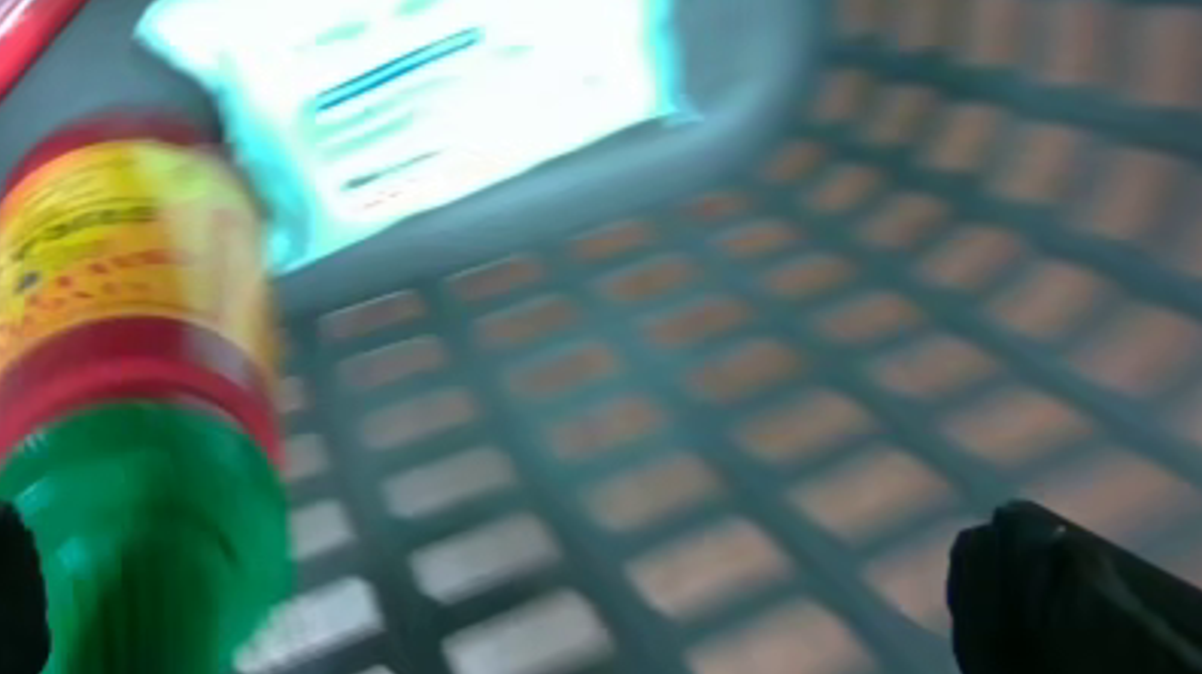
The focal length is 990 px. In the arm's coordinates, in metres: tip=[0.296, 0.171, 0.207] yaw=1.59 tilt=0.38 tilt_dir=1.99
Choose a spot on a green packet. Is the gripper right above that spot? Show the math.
Green packet: pixel (438, 53)
Going straight down, the gripper lands at: (280, 151)
Error right in the image ≈ 0.040 m
Error up in the image ≈ 0.022 m
Image right, in the arm's axes = (cos(yaw), sin(yaw)) = (cos(1.59), sin(1.59)) = (-0.019, 1.000)
Image up, in the arm's axes = (-sin(yaw), cos(yaw)) = (-1.000, -0.019)
Move = error right × image right + error up × image up = 0.040 × (-0.019, 1.000) + 0.022 × (-1.000, -0.019) = (-0.023, 0.040) m
Goal = tip + move = (0.296, 0.171) + (-0.023, 0.040) = (0.273, 0.211) m
Length of the move = √((-0.023)² + 0.040²) = 0.046 m
Lined up (within 0.02 m)? 0.046 ≥ 0.02, so no
